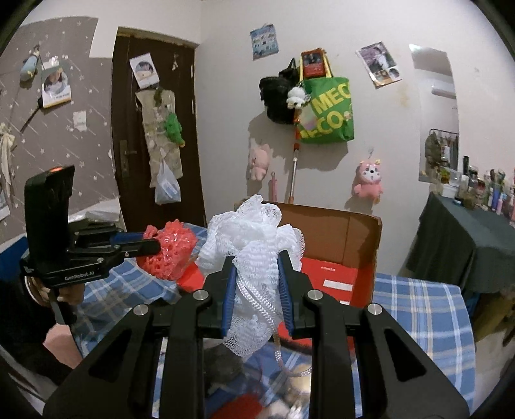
Query: Looking at the smaller pink plush at (260, 154) and the small white plush at (297, 96), which would measure shorter in length if you took a ruler to it?
Result: the small white plush
Query: The camera is staying still. Which way should the pink plush toy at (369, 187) move so it's centred from side to side in the photo?
Result: left
Query: which direction does the smaller pink plush at (260, 154) need to be dragged to reach the pink plush toy, right or left?
Result: right
Query: in the photo, does the small white plush at (297, 96) have to go down or up to get to the pink plush toy?
Result: down
Query: Looking through the camera, how would the small white plush at (297, 96) have to move, left/right, up/down and forward/back, to end up at the smaller pink plush at (260, 154)? [mm] No need to be exact.
Result: left by 197mm / down by 237mm / forward by 403mm
